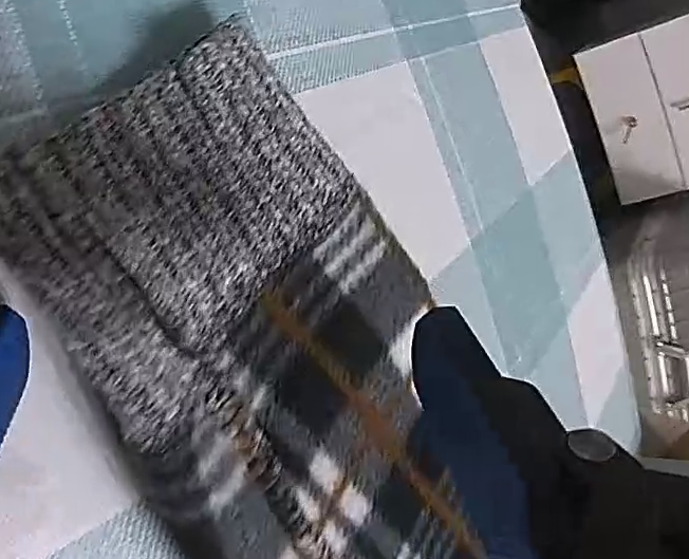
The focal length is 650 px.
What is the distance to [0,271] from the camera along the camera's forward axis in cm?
11.7

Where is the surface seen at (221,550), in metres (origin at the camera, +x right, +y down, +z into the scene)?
(-0.025, 0.062, 0.137)

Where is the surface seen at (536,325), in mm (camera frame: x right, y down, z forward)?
(87, 23, 286)

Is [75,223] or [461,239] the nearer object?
[75,223]

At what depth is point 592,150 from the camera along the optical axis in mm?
1257

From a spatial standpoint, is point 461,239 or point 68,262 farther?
point 461,239

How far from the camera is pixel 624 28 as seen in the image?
1149mm

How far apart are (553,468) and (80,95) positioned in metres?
0.120

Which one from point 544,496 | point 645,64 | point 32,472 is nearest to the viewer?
point 544,496

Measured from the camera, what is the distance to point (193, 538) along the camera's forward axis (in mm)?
138

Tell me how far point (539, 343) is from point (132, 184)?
21.0 centimetres

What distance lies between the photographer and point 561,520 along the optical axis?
0.256ft

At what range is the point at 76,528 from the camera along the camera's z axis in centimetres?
12.4

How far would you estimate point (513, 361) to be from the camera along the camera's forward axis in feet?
0.869

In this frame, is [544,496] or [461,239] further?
[461,239]

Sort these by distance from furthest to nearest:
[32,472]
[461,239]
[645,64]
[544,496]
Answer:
[645,64], [461,239], [32,472], [544,496]

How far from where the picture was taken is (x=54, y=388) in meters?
0.124

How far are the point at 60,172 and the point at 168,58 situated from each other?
1.86 inches

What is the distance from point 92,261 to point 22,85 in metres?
0.041

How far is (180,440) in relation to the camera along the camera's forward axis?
132 millimetres

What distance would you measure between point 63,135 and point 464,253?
0.526ft

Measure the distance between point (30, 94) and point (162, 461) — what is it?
84mm

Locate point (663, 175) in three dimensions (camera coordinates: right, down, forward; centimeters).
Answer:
(63.6, -17.1, 116.6)
